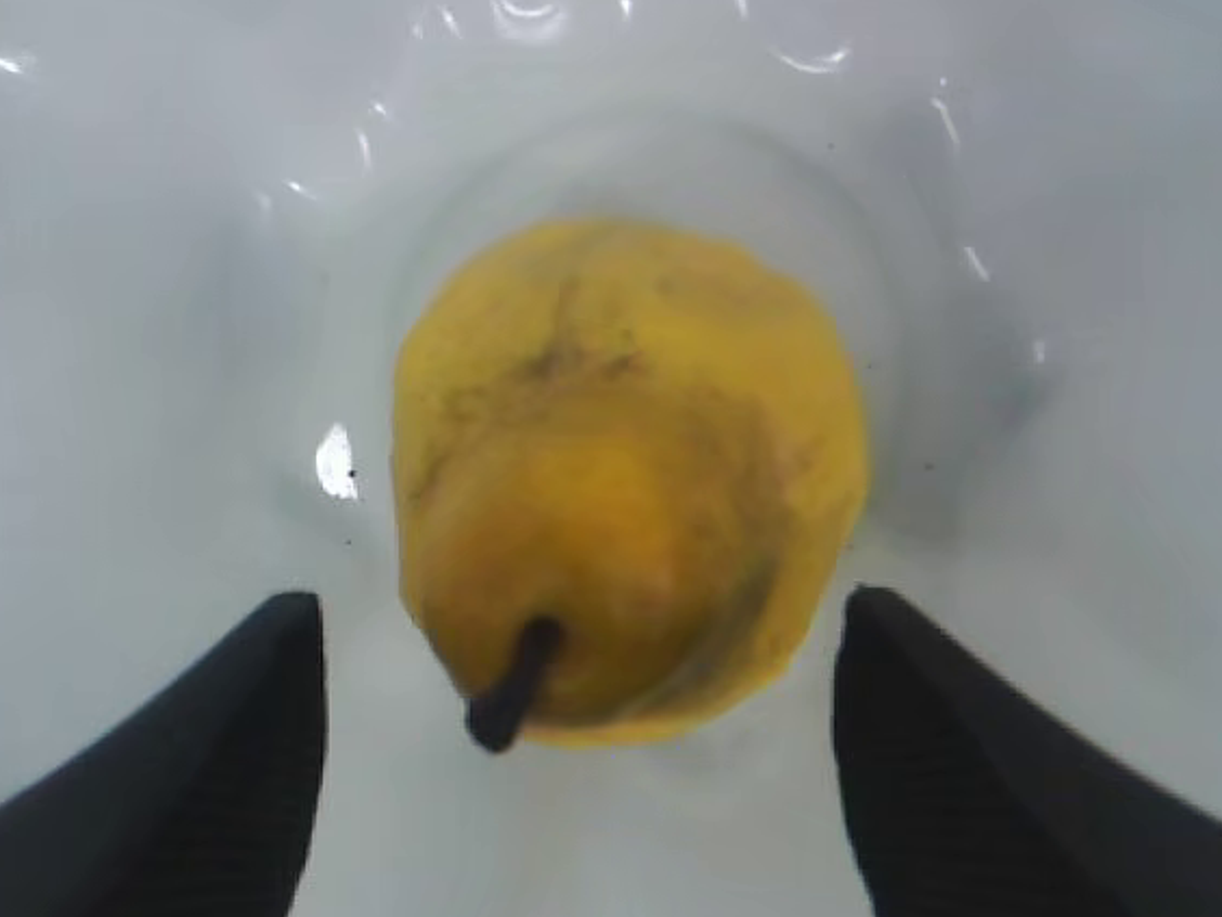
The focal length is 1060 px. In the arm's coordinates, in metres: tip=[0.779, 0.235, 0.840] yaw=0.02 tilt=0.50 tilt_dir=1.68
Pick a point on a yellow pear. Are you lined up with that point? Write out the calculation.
Yellow pear: pixel (629, 473)
Going straight down, the gripper lands at: (580, 666)
Offset right in the picture ≈ 0.004 m
Offset up in the picture ≈ 0.021 m
Picture right, in the arm's axes = (cos(yaw), sin(yaw)) = (cos(0.02), sin(0.02)) = (1.000, 0.020)
Picture up, in the arm's axes = (-sin(yaw), cos(yaw)) = (-0.020, 1.000)
Move = offset right × picture right + offset up × picture up = 0.004 × (1.000, 0.020) + 0.021 × (-0.020, 1.000) = (0.004, 0.021) m
Target = tip + move = (0.779, 0.235) + (0.004, 0.021) = (0.783, 0.256) m
Length of the move = √(0.004² + 0.021²) = 0.021 m
Lined up (within 0.02 m)? 0.021 ≥ 0.02, so no
